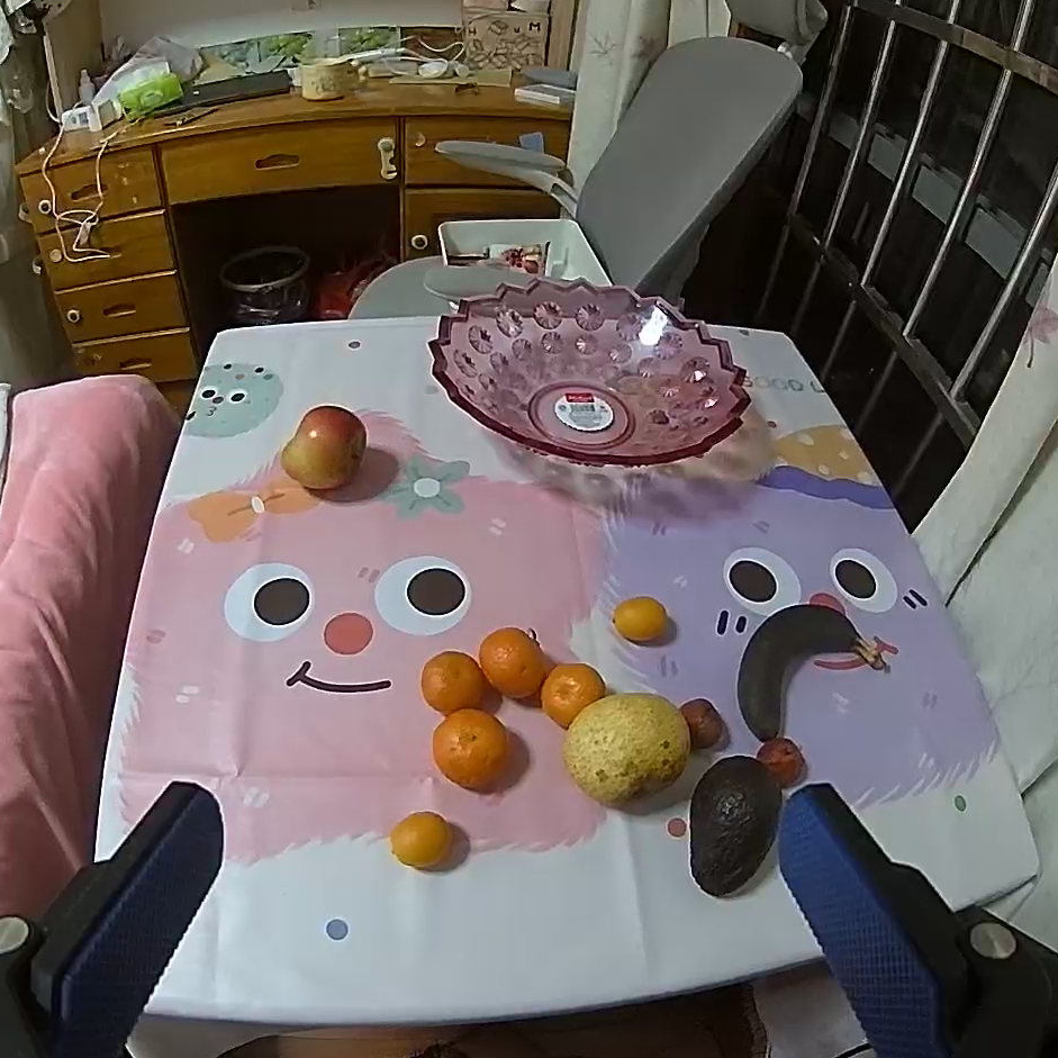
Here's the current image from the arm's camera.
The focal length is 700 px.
Scanning upward from the bottom edge of the image, which of the yellow fruit near 630,741 or the red apple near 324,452 do you hit last?
a. the yellow fruit
b. the red apple
Answer: b. the red apple
If the items were numbered upward starting from the bottom of the picture, which of the red apple or the yellow fruit near 630,741 gets the smaller number?
a. the yellow fruit
b. the red apple
Answer: a. the yellow fruit
Split the photo with one vertical cut so the yellow fruit near 630,741 and the red apple land in different parts: is the yellow fruit near 630,741 in the right or left part?
a. left
b. right
Answer: b. right
Imagine showing someone this image flipped left-to-right; which object would they see farther left, the red apple or the yellow fruit near 630,741?
a. the yellow fruit
b. the red apple
Answer: a. the yellow fruit
